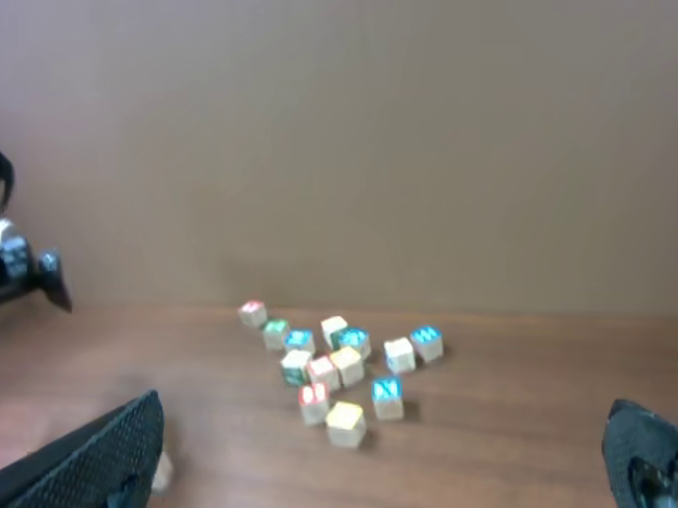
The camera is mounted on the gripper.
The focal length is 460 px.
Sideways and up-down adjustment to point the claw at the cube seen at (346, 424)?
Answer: Move the gripper 39 mm left and 276 mm down.
